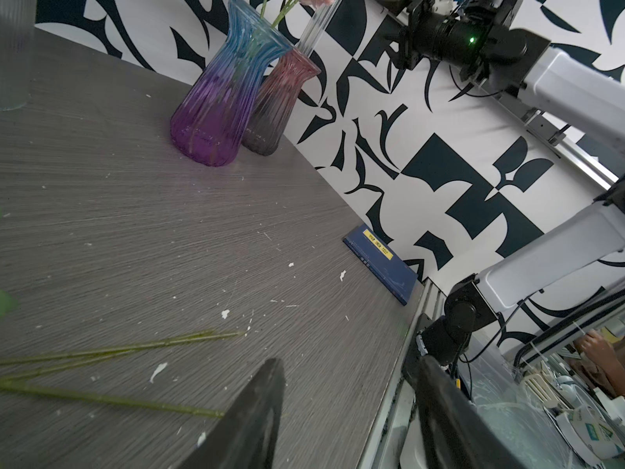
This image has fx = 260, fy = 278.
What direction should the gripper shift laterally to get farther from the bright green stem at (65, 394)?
right
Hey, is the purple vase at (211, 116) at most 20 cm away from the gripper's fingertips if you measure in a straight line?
no
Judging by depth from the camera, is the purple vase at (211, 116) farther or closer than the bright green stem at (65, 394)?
farther
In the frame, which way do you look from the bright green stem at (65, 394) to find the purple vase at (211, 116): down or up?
up
